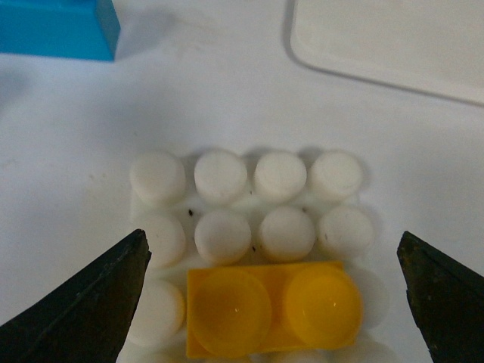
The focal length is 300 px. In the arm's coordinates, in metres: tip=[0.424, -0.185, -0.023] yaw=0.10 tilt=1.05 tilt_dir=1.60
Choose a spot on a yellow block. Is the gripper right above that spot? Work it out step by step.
Yellow block: pixel (268, 306)
Where the gripper would land: (249, 274)
Offset right in the picture ≈ 0.000 m
Offset up in the picture ≈ -0.020 m
Picture right, in the arm's axes = (cos(yaw), sin(yaw)) = (cos(0.10), sin(0.10)) = (0.995, 0.100)
Picture up, in the arm's axes = (-sin(yaw), cos(yaw)) = (-0.100, 0.995)
Move = offset right · picture right + offset up · picture up = 0.000 · (0.995, 0.100) + (-0.020) · (-0.100, 0.995) = (0.002, -0.020) m
Goal = tip + move = (0.424, -0.185) + (0.002, -0.020) = (0.426, -0.205) m
Length of the move = √(0.002² + (-0.020)²) = 0.02010 m
Lined up (within 0.02 m)? 0.02010 ≥ 0.02, so no
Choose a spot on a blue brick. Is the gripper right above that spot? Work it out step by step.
Blue brick: pixel (57, 29)
Where the gripper would land: (249, 274)
Offset right in the picture ≈ -0.116 m
Offset up in the picture ≈ 0.129 m
Picture right, in the arm's axes = (cos(yaw), sin(yaw)) = (cos(0.10), sin(0.10)) = (0.995, 0.100)
Picture up, in the arm's axes = (-sin(yaw), cos(yaw)) = (-0.100, 0.995)
Move = offset right · picture right + offset up · picture up = -0.116 · (0.995, 0.100) + 0.129 · (-0.100, 0.995) = (-0.128, 0.117) m
Goal = tip + move = (0.424, -0.185) + (-0.128, 0.117) = (0.296, -0.068) m
Length of the move = √((-0.128)² + 0.117²) = 0.173 m
Lined up (within 0.02 m)? 0.173 ≥ 0.02, so no
